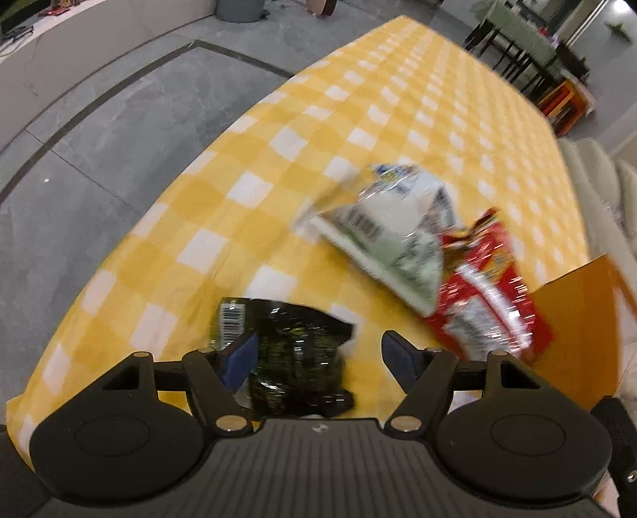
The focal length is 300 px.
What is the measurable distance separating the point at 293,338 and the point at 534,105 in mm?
3308

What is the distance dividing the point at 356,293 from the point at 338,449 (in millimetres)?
160

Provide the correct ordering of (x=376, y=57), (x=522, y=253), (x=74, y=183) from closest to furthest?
1. (x=522, y=253)
2. (x=376, y=57)
3. (x=74, y=183)

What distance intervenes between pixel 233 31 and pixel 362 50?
1109 mm

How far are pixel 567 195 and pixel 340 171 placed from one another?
0.564 m

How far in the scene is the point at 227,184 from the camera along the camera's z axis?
0.702 ft

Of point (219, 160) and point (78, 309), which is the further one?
point (219, 160)

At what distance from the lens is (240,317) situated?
0.157m

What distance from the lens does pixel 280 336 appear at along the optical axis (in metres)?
0.149

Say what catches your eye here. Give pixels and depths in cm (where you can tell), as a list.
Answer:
- red packet (486, 303): 19.2 cm
- black snack packet (295, 359)
- yellow checked tablecloth (279, 140): 24.9 cm

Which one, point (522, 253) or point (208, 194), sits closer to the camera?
point (208, 194)

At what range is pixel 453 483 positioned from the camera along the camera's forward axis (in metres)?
0.041

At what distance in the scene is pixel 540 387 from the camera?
2.53 inches

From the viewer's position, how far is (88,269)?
0.510 meters

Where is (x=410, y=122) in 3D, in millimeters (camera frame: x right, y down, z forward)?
(115, -182, 333)

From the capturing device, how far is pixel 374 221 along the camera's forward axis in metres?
0.191

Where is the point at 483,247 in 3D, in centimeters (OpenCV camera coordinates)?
(12.8, -1.4, 20.6)

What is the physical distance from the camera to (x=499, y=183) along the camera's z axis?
0.349 m
